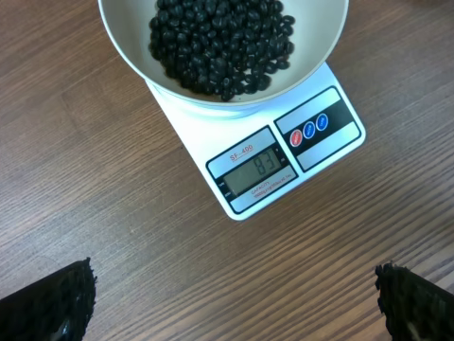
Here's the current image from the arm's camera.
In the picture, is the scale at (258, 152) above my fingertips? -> yes
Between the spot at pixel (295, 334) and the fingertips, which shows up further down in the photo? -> the spot at pixel (295, 334)
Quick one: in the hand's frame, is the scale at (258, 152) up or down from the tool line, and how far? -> 3.5 cm down
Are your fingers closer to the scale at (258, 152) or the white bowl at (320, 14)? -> the scale
